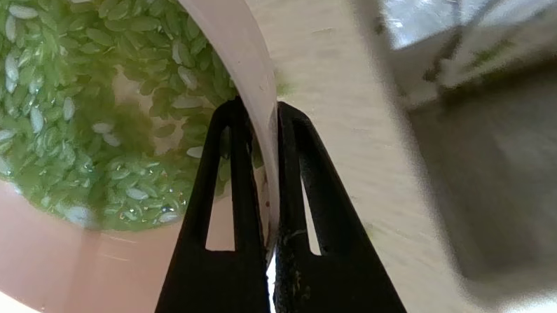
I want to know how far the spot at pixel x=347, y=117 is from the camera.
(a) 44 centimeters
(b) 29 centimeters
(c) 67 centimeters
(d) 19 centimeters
(d) 19 centimeters
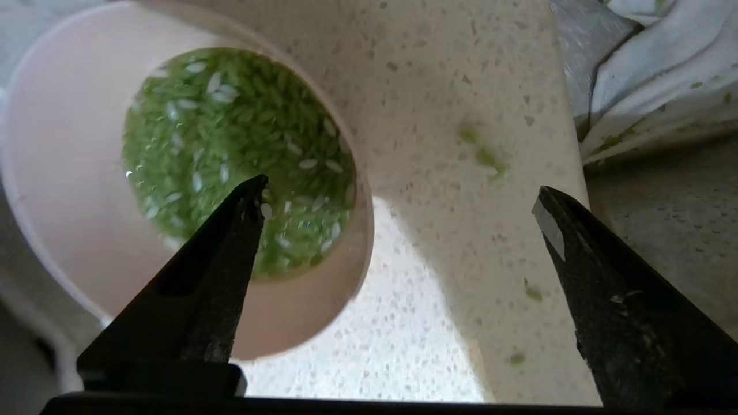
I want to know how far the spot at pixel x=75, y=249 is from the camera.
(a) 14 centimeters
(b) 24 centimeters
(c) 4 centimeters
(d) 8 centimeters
(a) 14 centimeters
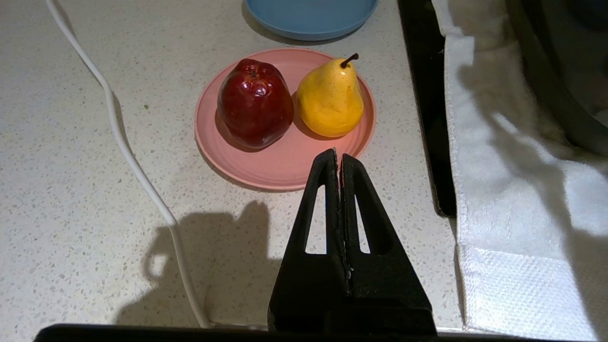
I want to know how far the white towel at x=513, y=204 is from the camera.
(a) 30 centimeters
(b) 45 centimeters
(a) 30 centimeters
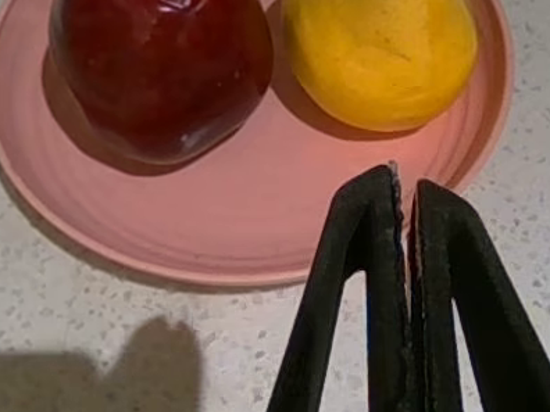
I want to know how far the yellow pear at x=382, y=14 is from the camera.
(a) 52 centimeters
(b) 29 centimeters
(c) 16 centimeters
(b) 29 centimeters
